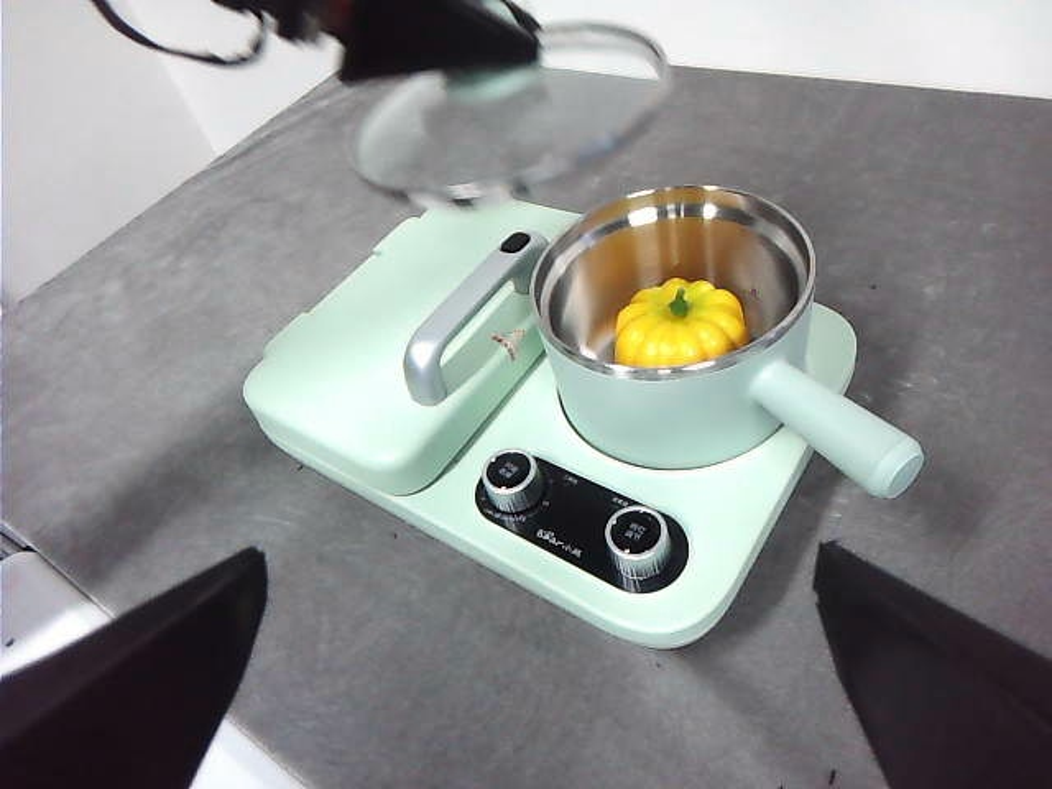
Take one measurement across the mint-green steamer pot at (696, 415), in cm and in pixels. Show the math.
True size ≈ 14.1 cm
Edge pixels: (586, 438), (809, 318)
Apparent size = √((809 - 586)² + (438 - 318)²) = 253 px
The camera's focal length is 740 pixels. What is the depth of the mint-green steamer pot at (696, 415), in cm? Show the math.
Distance = focal length · true size / apparent size = 740 · 14.1 / 253 = 41.2 cm
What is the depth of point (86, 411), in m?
0.660
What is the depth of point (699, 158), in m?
0.719
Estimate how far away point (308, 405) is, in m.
0.479
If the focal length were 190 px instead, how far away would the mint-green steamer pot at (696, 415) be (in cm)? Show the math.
Distance = focal length · true size / apparent size = 190 · 14.1 / 253 = 10.6 cm
